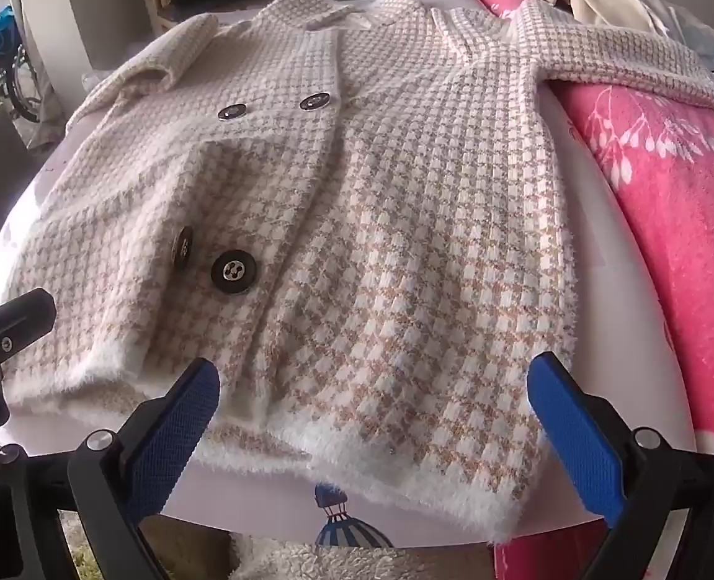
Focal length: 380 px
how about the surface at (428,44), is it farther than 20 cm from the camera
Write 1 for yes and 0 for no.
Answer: 1
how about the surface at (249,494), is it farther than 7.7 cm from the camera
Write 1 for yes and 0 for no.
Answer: 1
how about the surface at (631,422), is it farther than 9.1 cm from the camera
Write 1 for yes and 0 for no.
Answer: 1
